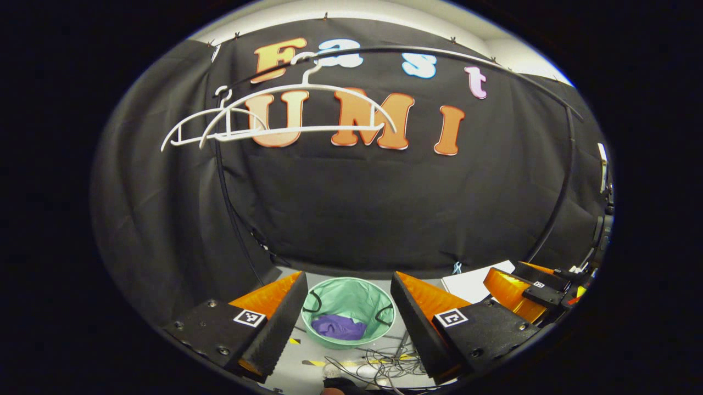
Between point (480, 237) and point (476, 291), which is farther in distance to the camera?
point (480, 237)

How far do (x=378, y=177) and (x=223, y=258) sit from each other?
39.56 inches

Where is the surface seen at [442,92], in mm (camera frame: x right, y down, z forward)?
(424, -570, 586)

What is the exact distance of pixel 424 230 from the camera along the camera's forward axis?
934mm

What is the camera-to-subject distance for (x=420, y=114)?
0.653 metres

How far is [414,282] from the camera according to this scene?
0.401ft

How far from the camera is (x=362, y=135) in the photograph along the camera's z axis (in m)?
0.724

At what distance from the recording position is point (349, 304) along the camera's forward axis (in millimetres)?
754

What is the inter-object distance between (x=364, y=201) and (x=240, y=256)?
86.7 cm

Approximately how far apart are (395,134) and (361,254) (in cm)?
84.4

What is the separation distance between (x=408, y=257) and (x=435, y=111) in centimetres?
98.9

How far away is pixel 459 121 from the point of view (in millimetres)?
627

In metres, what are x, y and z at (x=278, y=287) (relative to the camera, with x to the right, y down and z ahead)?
(-0.056, 0.076, 0.111)

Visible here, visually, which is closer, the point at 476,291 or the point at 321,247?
the point at 476,291

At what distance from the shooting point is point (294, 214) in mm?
933

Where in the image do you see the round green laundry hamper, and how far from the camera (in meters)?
(352, 297), 0.742 meters

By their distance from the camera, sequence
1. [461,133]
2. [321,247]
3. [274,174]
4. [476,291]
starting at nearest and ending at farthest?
[476,291], [461,133], [274,174], [321,247]

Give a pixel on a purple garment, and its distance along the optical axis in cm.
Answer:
[336,327], 64.7 cm

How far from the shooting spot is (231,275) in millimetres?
785
